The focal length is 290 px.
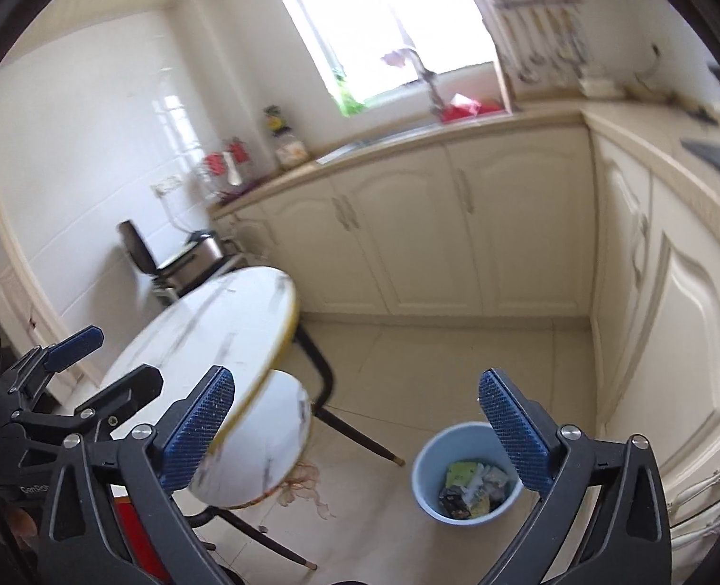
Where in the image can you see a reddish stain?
(305,484)

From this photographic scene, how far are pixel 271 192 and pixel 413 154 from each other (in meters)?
0.65

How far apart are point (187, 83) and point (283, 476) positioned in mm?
2026

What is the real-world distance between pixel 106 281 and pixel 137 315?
0.24 metres

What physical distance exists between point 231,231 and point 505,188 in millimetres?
1304

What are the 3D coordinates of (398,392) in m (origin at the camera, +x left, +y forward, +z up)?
(-0.146, 1.066, -0.380)

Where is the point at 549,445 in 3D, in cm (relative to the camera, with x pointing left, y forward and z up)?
(-5.5, 6.3, -4.4)

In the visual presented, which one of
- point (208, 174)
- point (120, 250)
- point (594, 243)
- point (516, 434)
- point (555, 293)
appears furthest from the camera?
point (208, 174)

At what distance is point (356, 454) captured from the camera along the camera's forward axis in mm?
905

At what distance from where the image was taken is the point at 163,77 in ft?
3.56

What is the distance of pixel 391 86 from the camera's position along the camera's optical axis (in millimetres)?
1236

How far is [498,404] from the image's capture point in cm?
9.4

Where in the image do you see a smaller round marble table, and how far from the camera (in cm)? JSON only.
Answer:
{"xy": [262, 441], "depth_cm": 52.3}

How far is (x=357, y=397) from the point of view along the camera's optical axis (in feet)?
3.64

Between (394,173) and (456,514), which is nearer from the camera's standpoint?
(456,514)

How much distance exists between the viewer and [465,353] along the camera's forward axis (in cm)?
107.8

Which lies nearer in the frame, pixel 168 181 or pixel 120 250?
pixel 120 250

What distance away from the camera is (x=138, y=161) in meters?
1.08

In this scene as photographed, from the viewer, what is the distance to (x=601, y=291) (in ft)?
2.36
